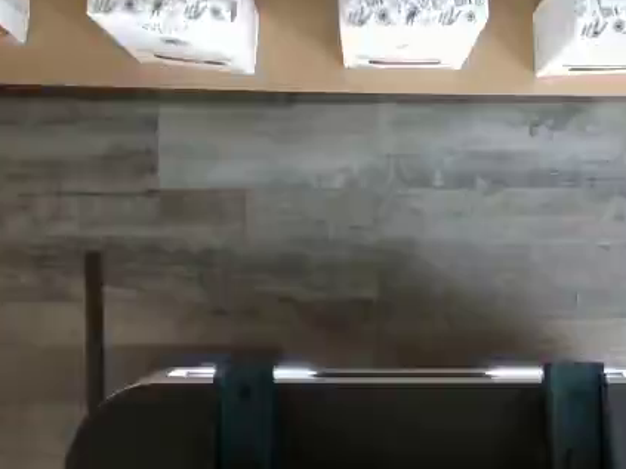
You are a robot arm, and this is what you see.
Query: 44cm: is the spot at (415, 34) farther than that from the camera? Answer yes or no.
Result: Yes.
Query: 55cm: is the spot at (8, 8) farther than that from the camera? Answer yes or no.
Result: Yes.
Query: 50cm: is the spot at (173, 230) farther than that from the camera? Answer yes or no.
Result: Yes.
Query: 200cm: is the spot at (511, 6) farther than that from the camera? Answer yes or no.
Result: No.
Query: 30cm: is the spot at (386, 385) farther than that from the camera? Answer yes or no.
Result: Yes.
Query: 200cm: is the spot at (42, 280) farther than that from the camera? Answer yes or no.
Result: No.
